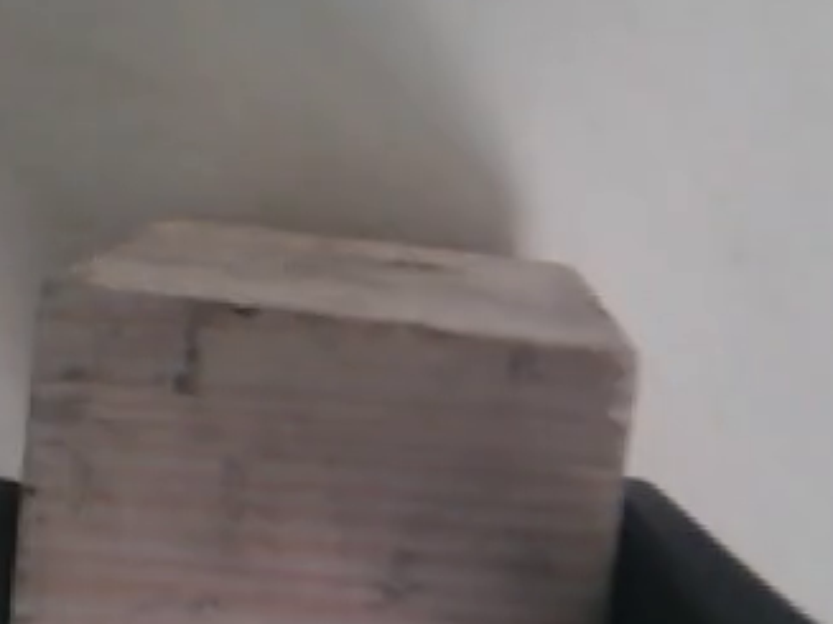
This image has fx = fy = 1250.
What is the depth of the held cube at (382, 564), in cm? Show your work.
True size ~ 4.6 cm
Opposite edges: (21, 524), (606, 590)
Apparent size = sqrt((606 - 21)**2 + (590 - 524)**2) = 589 px
Distance from the camera = focal length * true size / apparent size = 1250 * 4.6 / 589 = 9.8 cm
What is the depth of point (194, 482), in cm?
9.7
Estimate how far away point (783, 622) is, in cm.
8.8
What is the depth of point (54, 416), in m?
0.10
